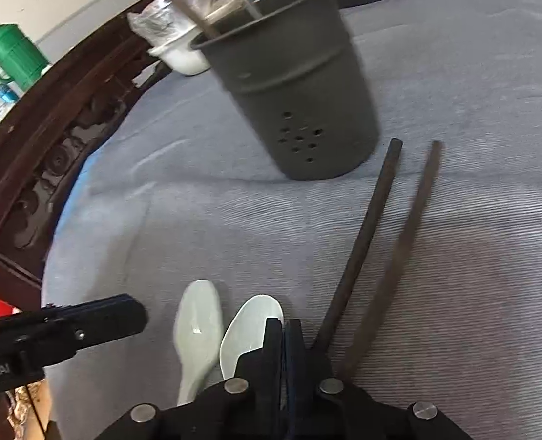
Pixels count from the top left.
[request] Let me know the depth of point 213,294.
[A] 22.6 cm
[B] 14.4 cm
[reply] [B] 14.4 cm
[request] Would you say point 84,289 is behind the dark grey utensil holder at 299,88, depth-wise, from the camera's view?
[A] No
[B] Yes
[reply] [B] Yes
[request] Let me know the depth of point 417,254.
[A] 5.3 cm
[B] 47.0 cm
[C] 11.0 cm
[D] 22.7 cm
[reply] [C] 11.0 cm
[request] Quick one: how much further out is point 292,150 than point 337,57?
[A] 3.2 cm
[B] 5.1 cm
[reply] [A] 3.2 cm
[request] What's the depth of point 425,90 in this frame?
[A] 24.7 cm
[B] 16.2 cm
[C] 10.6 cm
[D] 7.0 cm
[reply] [B] 16.2 cm
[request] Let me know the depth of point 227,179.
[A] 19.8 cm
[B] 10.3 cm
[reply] [A] 19.8 cm
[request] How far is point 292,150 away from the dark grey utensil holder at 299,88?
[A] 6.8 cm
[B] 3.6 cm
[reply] [B] 3.6 cm
